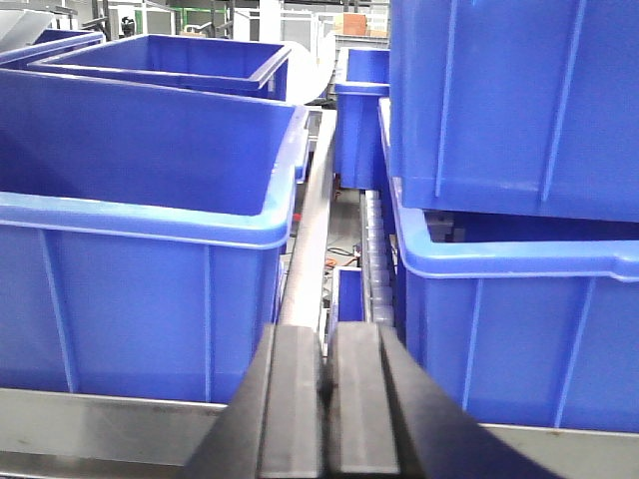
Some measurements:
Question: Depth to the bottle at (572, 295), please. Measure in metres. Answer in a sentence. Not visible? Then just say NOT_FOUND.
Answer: NOT_FOUND

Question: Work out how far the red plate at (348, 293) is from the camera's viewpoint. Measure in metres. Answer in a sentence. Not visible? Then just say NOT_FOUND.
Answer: NOT_FOUND

Question: Camera distance of pixel (154, 95) in metres? Answer in a sentence.
Answer: From the lens, pixel (154, 95) is about 0.581 m away.

